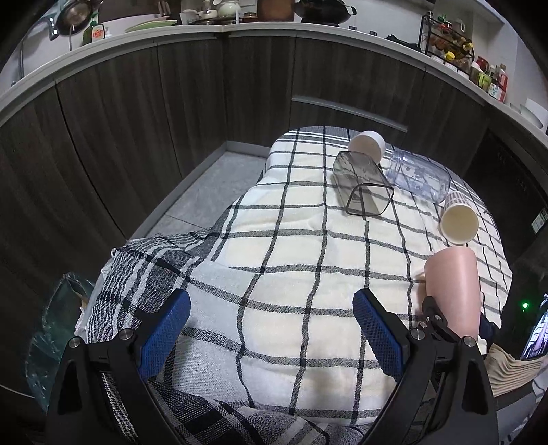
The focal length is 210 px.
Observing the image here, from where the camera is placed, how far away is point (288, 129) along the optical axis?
40.71 inches

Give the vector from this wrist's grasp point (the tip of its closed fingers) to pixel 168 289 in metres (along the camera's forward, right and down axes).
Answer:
(0.005, -0.074, 0.007)

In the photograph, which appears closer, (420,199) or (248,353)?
(248,353)

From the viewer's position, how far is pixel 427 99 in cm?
61.3

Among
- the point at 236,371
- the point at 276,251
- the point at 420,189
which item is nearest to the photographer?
the point at 236,371

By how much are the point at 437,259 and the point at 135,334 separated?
26.8 centimetres

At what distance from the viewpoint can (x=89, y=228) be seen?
50.2 cm

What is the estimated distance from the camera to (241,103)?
3.256 ft

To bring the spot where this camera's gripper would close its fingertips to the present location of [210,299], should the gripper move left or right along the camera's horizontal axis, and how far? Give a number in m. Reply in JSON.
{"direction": "left", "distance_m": 0.049}

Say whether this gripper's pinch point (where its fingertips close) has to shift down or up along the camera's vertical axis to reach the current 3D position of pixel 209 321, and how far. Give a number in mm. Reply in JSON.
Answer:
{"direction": "down", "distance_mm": 28}

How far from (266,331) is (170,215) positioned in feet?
2.973

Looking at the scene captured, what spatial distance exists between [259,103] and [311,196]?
0.919m

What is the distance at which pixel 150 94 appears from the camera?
545 millimetres

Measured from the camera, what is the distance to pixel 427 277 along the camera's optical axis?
7.59 inches

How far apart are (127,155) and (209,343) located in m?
0.729

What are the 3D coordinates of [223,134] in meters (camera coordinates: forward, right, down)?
(1.147, -0.285, -0.586)

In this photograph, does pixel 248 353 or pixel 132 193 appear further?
pixel 132 193

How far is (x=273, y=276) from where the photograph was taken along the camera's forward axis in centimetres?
21.7

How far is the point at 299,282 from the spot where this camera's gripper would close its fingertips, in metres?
0.089

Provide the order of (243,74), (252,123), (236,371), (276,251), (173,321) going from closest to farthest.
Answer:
(173,321)
(236,371)
(276,251)
(243,74)
(252,123)

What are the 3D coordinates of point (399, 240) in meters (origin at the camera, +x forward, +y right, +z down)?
(0.258, 0.179, 0.012)

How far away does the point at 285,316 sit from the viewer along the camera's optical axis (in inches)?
7.41

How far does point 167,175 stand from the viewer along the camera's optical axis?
32.79 inches

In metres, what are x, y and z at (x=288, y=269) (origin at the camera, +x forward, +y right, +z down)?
(0.224, 0.018, 0.040)

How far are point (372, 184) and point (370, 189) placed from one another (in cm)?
9.4

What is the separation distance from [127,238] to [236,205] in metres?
0.672
